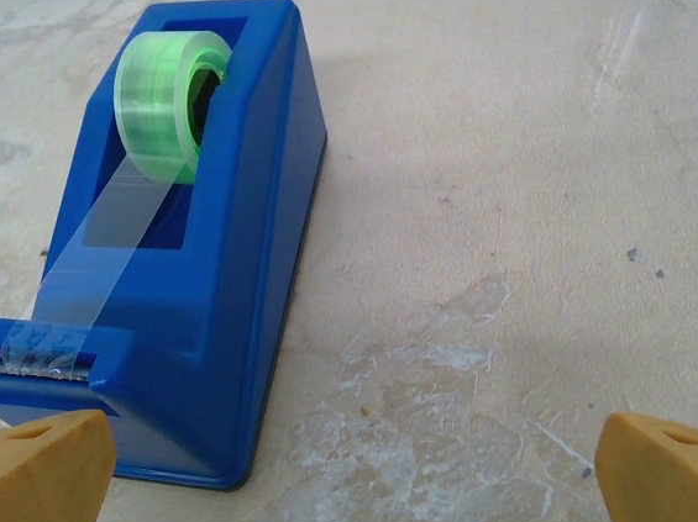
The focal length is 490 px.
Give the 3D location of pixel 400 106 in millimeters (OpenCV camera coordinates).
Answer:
(25, -74, 233)

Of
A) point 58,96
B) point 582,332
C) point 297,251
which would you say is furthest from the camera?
point 58,96

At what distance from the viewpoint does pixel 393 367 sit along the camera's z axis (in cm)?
15.8

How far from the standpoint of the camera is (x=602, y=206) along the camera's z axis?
0.610 feet

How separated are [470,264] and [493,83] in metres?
0.109

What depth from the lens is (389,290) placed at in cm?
17.4

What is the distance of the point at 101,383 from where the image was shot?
9.1cm

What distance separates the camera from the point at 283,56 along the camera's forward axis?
0.160 metres

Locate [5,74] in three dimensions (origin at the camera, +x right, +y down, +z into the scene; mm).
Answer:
(-207, -112, 291)

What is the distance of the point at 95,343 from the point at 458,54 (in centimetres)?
22.7

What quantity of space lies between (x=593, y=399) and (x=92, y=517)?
13.3 cm

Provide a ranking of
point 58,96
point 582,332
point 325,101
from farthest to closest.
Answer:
point 58,96 > point 325,101 > point 582,332

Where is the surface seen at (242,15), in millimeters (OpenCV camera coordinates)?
(-36, -83, 164)

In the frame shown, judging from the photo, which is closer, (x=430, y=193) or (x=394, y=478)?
(x=394, y=478)

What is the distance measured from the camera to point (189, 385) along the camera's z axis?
0.371ft

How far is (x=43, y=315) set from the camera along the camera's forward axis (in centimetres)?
12.4

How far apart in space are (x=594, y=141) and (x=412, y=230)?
0.299ft

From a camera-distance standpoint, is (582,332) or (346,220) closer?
(582,332)

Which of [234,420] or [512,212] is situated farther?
[512,212]

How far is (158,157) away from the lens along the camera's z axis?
0.132 m

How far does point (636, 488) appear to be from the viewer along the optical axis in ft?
0.269

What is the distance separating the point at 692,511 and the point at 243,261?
109 mm

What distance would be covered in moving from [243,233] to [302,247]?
0.054 m
